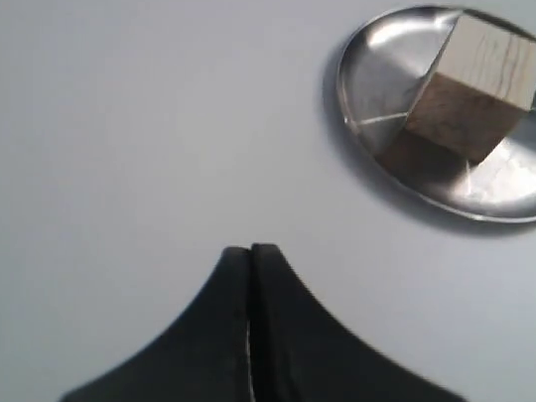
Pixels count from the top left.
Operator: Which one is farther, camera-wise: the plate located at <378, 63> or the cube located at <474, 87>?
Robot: That's the plate.
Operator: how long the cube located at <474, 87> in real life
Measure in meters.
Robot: I'd put the cube located at <474, 87> at 0.112 meters.
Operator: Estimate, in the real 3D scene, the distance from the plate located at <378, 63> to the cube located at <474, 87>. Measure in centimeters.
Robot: About 12.4 centimeters, straight-line.
